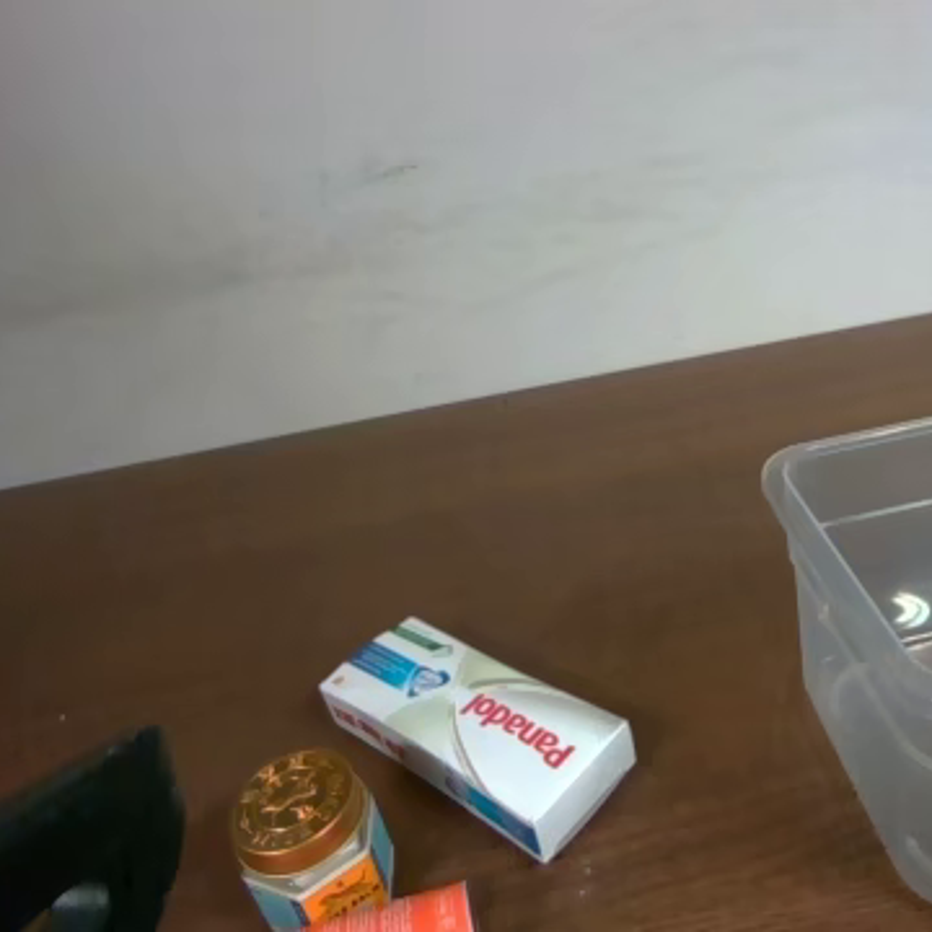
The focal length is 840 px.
At what distance from the camera does the container seen at <311, 837> appear? In inches, please.
Answer:
9.4 in
Looking at the wrist feed, should the fingers be moved up or down to point at the container seen at <311, 837>?
Answer:
down
Check: the container seen at <311, 837> lies to the left of the end effector? Write 1 for yes and 0 for no.
Answer:
1
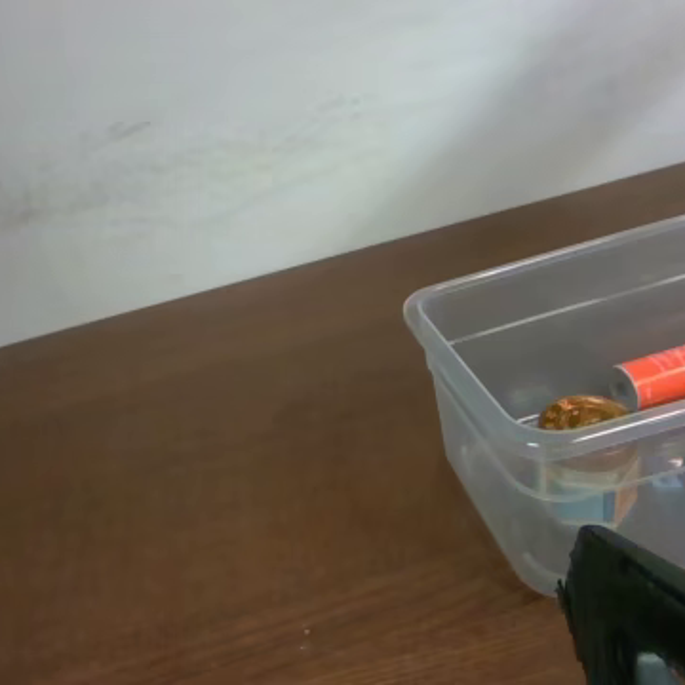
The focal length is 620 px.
At what distance from the camera does the container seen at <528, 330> appear? In inches, please.
Answer:
13.0 in
Check: the container lies to the left of the end effector? Write 1 for yes and 0 for no.
Answer:
0
